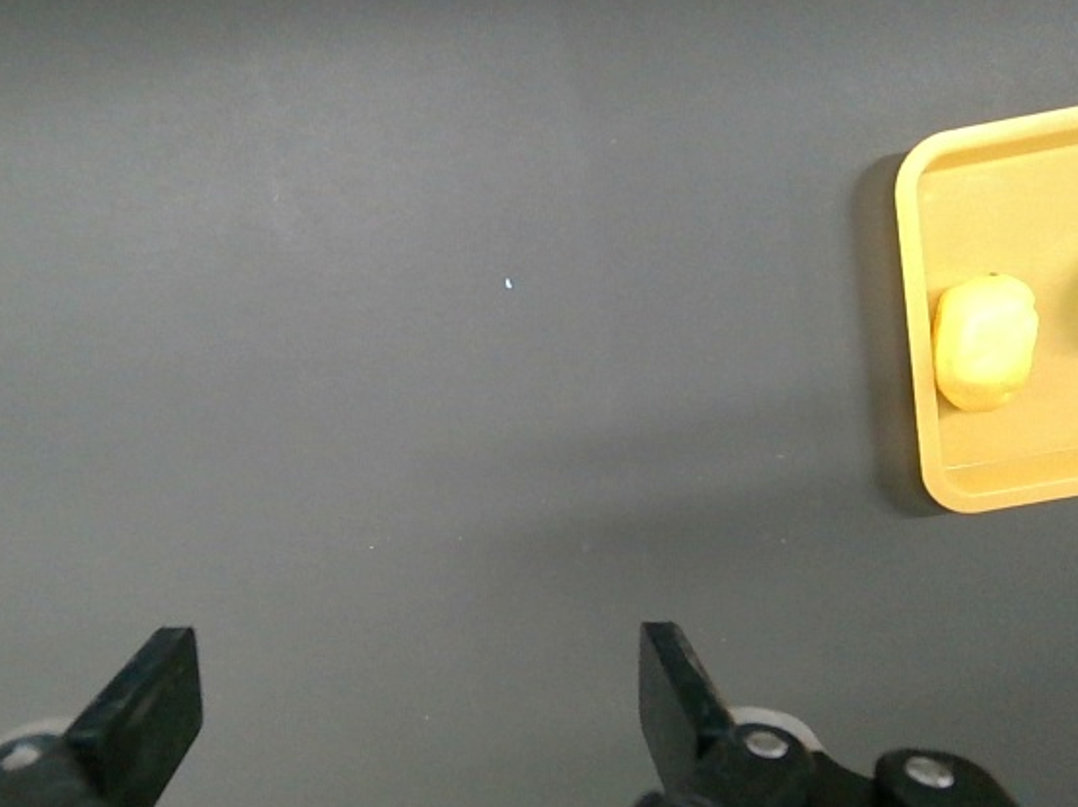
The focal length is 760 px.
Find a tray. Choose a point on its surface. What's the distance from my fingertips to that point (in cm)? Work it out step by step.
Where the fingertips would meet: pixel (421, 674), depth ≈ 16.4 cm
Tray: pixel (989, 195), depth ≈ 52.1 cm
Ahead = object depth − fingertip depth = 52.1 − 16.4 = 35.7 cm
Right of the fingertips ≈ 37.3 cm
Down from the fingertips ≈ -19.8 cm
Distance = √(ahead² + right² + down²) = √(35.7² + 37.3² + (-19.8)²) = 55.3 cm
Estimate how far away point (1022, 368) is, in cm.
49.4
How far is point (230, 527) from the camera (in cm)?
57.2
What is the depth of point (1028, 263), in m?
0.528
